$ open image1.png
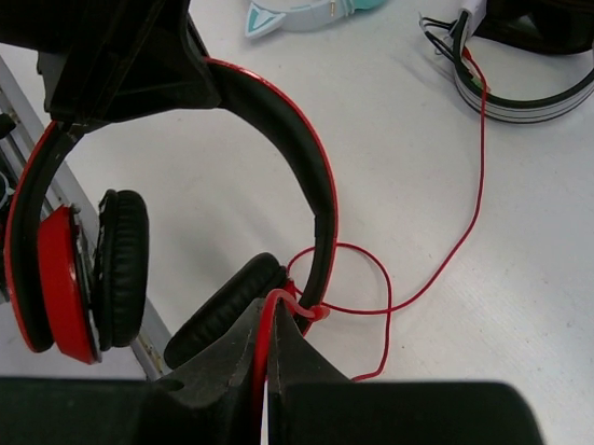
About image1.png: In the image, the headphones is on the left.
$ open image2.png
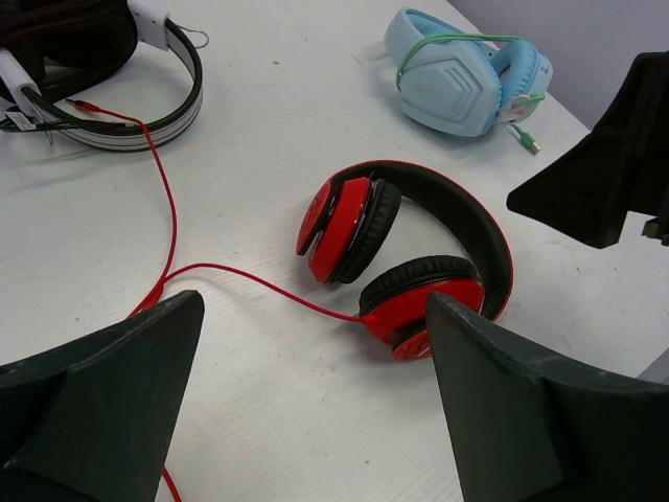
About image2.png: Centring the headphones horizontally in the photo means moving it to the left.
